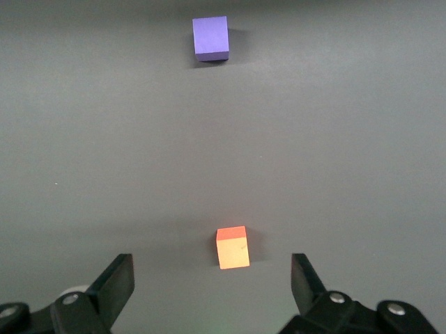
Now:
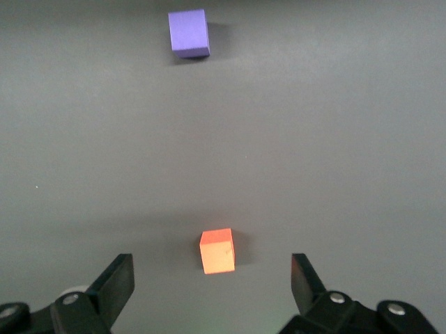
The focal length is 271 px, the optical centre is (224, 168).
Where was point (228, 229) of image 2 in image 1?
[243, 227]
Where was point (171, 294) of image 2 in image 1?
[185, 290]
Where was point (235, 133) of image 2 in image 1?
[251, 134]
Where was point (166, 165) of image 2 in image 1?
[183, 164]
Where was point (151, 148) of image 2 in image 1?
[170, 147]
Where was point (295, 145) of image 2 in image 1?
[308, 146]
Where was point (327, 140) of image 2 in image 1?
[338, 141]
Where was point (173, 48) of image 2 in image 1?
[197, 51]
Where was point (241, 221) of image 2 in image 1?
[255, 219]
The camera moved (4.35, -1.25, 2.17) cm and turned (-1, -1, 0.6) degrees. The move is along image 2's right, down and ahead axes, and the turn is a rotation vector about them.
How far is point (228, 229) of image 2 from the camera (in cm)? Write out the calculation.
In image 1: (243, 227)
Lens distortion: small
Corrected for the turn = (243, 227) rotated by (1, 1, -0.6) degrees = (248, 222)
Parallax in x = 248 - 228 = 20 px
Pixels from centre = 248 - 224 = 24 px
Depth = (focal length × move right - pixels from centre × move ahead) / parallax = (271 × 4.35 - 24 × 2.17) / 20 = (1178.85 - 52.08) / 20 = 1126.77 / 20 = 56.3 cm
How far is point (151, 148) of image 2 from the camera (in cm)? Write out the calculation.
In image 1: (170, 147)
Lens distortion: small
Corrected for the turn = (170, 147) rotated by (1, 1, -0.6) degrees = (175, 143)
Parallax in x = 175 - 151 = 24 px
Pixels from centre = 175 - 224 = -49 px
Depth = (focal length × move right - pixels from centre × move ahead) / parallax = (271 × 4.35 - (-49) × 2.17) / 24 = (1178.85 - (-106.33)) / 24 = 1285.18 / 24 = 53.5 cm
